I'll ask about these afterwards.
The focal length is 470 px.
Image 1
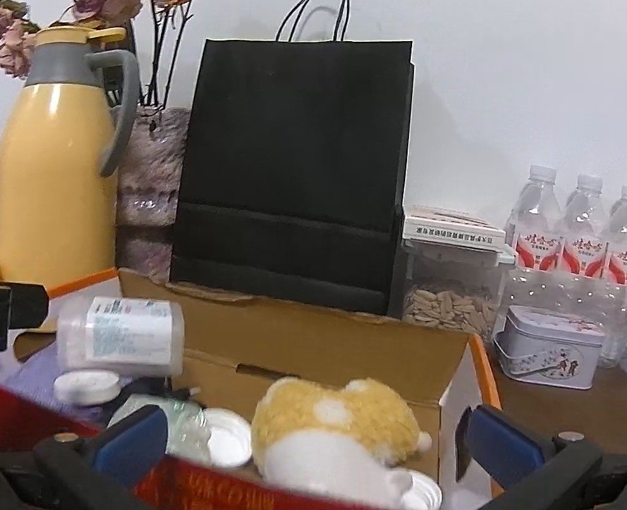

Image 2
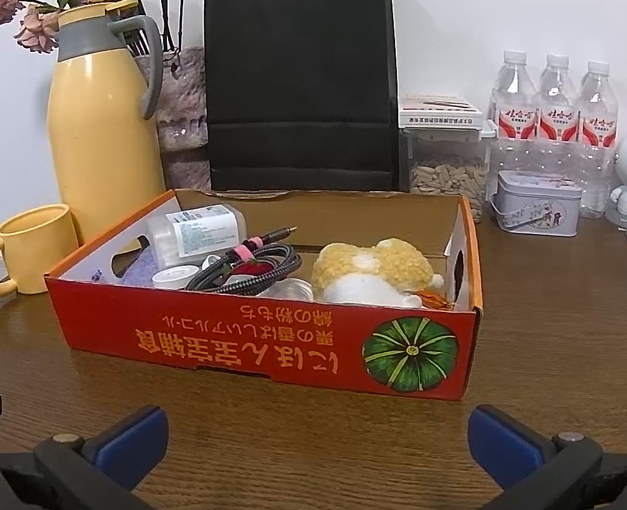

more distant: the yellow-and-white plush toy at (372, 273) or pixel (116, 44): pixel (116, 44)
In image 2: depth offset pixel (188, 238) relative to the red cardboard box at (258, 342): 9.0 centimeters
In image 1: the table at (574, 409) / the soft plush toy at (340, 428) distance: 28.6 centimeters
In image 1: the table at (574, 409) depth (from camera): 38.5 centimeters
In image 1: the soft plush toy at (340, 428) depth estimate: 23.4 centimeters
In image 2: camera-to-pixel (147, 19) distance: 47.0 centimeters
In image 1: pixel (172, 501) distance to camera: 16.8 centimeters
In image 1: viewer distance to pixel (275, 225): 51.7 centimeters
